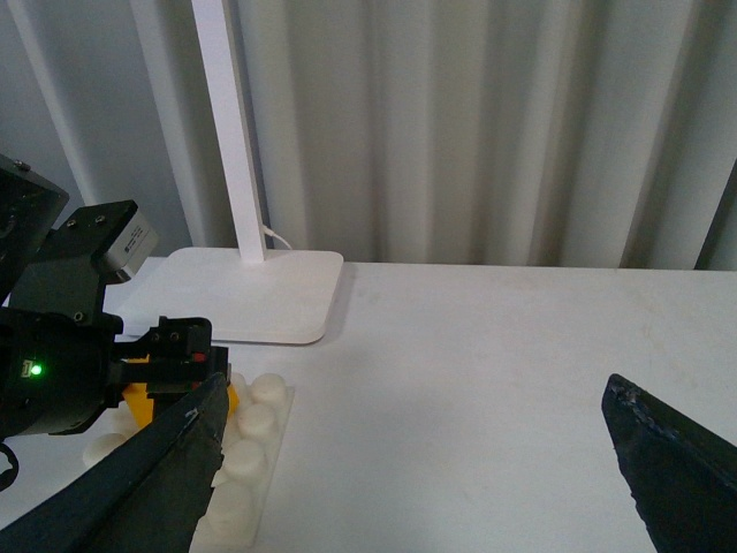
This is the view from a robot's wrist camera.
Behind the spot at pixel (691, 489), at a greater camera distance, sits the spot at pixel (354, 142), by four hundred eighty-one millimetres.
The estimated depth of the spot at pixel (526, 381) from the camera is three hundred seventy-eight millimetres.
The image puts the spot at pixel (584, 106) at a depth of five hundred seven millimetres.
The image puts the spot at pixel (326, 449) at a depth of three hundred twenty-three millimetres.
Straight-line distance, the spot at pixel (553, 493) to the spot at pixel (584, 106): four hundred fourteen millimetres.
Going straight from the spot at pixel (354, 142) to the spot at pixel (333, 501) covers four hundred nine millimetres.
